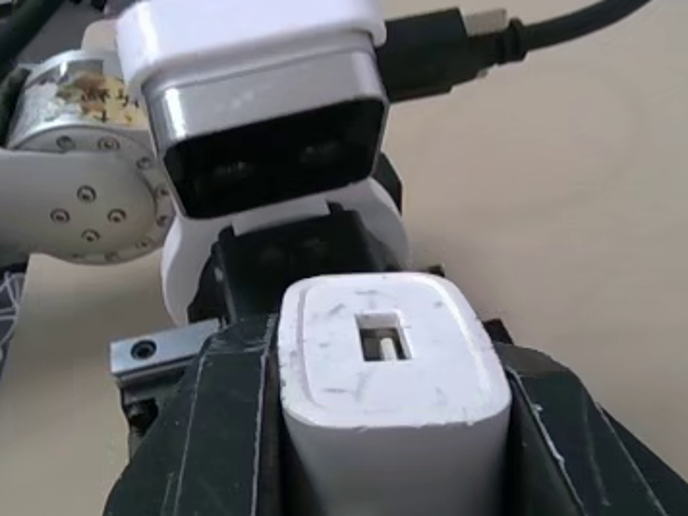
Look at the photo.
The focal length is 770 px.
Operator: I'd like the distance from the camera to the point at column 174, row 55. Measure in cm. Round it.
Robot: About 12 cm.
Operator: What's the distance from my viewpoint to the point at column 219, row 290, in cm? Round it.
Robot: About 17 cm.
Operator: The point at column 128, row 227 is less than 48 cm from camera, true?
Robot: Yes.
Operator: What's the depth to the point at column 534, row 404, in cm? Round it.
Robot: About 7 cm.
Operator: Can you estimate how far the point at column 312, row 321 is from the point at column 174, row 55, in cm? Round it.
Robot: About 6 cm.
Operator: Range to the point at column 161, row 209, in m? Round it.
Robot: About 0.24 m.
